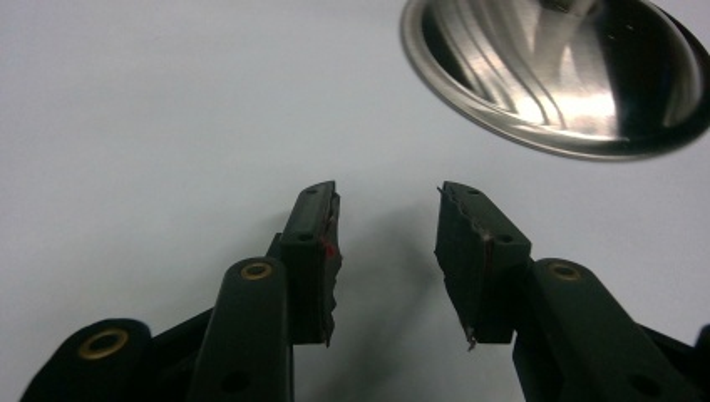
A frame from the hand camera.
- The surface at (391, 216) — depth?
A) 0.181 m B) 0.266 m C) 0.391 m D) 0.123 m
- D
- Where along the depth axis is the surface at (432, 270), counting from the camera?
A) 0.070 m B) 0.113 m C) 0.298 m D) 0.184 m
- B
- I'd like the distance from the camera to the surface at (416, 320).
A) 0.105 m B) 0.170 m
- A
